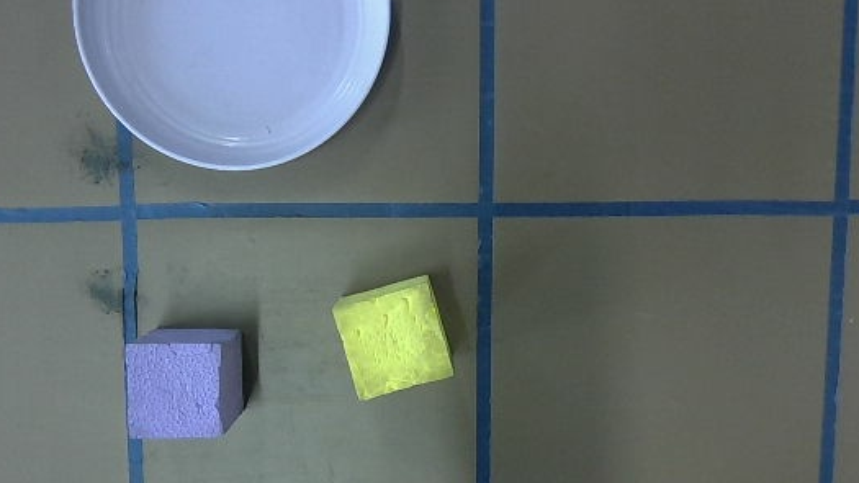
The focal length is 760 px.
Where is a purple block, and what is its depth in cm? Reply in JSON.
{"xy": [182, 370], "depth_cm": 45.5}
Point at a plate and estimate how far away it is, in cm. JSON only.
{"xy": [229, 17], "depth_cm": 49.3}
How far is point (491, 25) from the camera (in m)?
0.497
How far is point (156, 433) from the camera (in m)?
0.458
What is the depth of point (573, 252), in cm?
51.0
